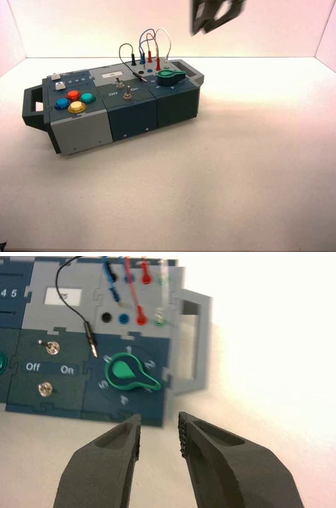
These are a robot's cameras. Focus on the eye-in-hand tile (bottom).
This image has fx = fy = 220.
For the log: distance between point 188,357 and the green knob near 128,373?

Around 79 mm, point to point.

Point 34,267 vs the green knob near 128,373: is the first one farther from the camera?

yes

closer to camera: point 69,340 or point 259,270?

It's point 69,340.

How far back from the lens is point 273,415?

287 mm.

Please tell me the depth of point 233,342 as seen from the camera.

About 302 mm from the camera.

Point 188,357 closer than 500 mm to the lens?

yes

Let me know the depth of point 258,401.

Depth: 291 mm.

